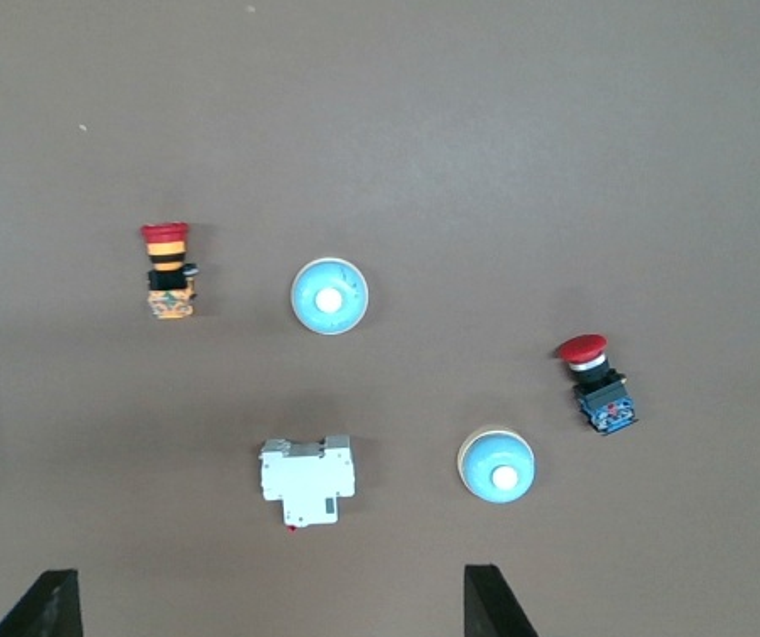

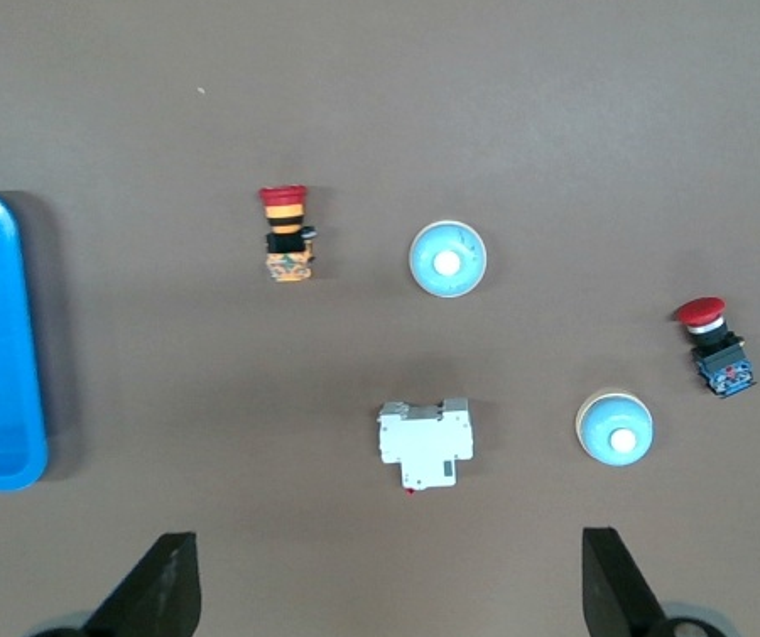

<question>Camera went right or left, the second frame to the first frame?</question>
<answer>right</answer>
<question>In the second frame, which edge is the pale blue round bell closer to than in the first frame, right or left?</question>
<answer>right</answer>
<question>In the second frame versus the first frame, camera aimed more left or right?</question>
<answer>left</answer>
